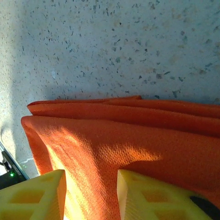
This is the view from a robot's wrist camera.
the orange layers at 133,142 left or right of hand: right
